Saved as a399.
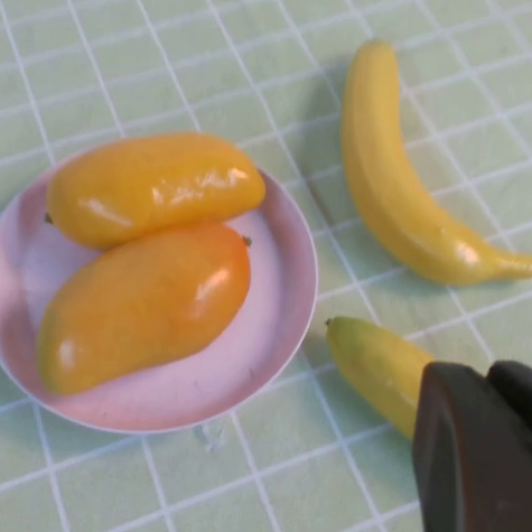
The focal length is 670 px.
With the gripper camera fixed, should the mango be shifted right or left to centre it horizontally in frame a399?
right
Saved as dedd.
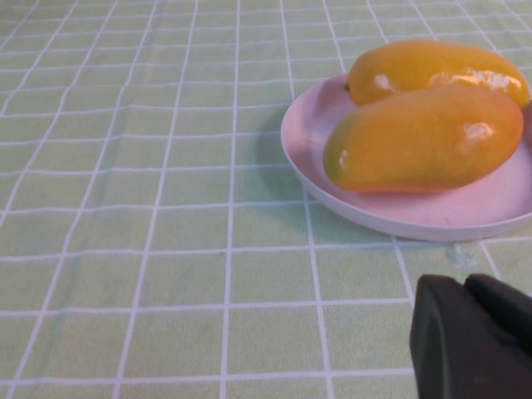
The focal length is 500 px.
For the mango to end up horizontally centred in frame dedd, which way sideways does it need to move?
left
